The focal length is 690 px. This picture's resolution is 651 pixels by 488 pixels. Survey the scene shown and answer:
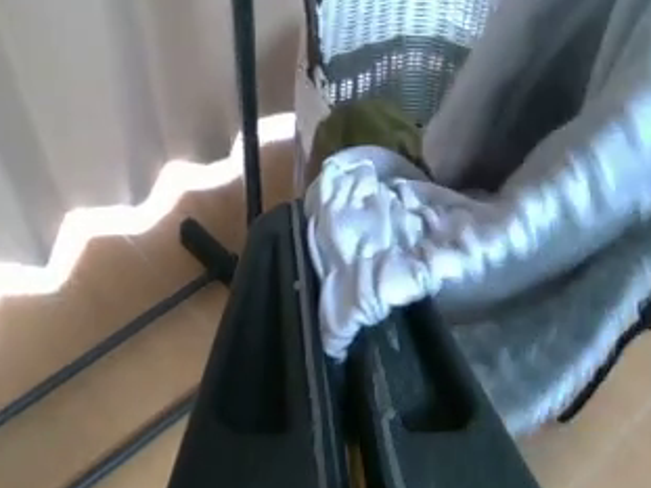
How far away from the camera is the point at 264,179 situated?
1.228 metres

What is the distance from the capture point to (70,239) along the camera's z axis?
1.107m

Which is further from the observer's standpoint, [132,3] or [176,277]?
[176,277]

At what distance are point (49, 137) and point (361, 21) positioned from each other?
0.473 meters

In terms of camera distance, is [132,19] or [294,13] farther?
[294,13]

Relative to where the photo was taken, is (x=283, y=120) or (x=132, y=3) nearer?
(x=132, y=3)

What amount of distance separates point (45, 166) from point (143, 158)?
0.173 meters

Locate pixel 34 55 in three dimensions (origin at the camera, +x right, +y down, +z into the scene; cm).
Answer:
(-37.2, -24.2, 85.5)

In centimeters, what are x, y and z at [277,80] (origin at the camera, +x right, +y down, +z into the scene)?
(-8.9, -29.4, 123.5)

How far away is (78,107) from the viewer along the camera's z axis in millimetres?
950

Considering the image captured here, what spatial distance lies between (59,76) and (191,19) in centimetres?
21.7

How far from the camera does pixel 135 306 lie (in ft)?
3.536

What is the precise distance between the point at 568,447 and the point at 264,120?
74.1cm

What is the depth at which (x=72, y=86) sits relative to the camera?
92.1cm

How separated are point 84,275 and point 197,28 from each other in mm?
432

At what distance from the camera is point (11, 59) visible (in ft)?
2.732

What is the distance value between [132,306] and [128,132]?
0.273 meters

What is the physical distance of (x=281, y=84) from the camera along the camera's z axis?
1249mm

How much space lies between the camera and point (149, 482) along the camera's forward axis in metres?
0.907

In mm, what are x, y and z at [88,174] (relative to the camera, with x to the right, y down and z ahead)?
(-369, -110, 1048)

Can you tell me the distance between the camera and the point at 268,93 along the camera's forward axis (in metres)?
1.241
